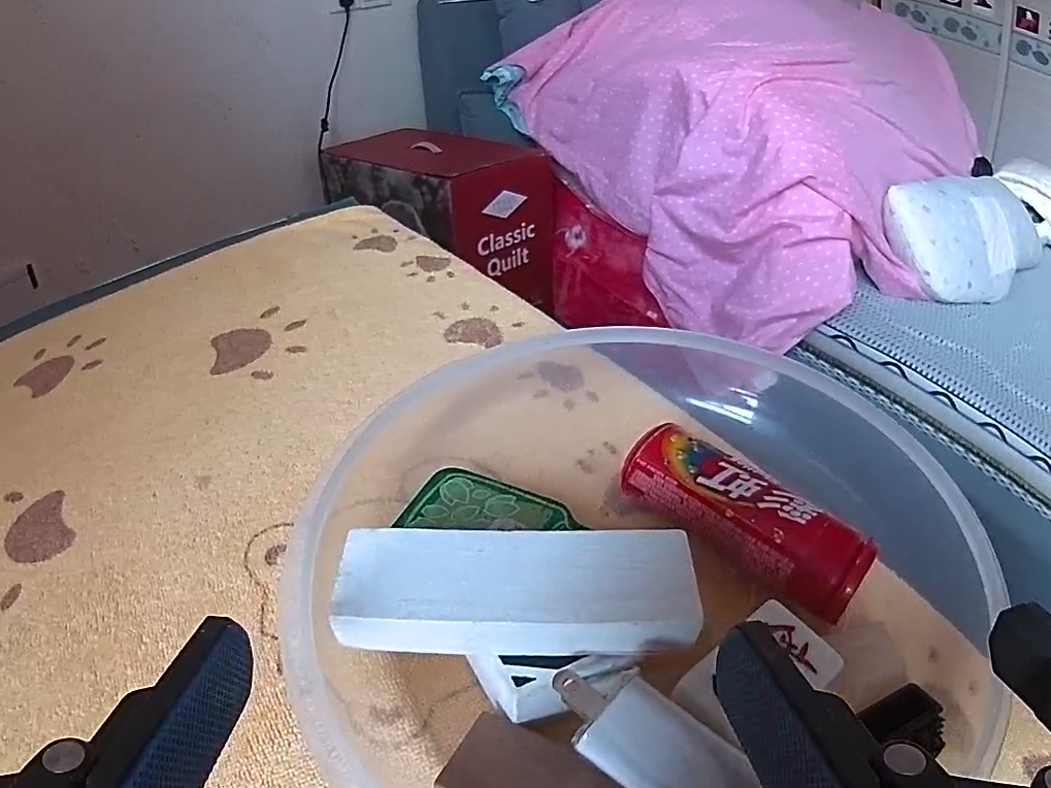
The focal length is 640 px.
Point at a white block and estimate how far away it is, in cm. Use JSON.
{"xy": [454, 593], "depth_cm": 15.1}
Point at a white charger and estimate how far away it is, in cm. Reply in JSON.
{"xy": [636, 737], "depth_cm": 12.3}
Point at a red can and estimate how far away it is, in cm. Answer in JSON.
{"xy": [815, 560], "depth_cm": 17.2}
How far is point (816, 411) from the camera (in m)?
0.228
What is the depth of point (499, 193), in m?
1.207
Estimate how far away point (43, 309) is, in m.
0.389
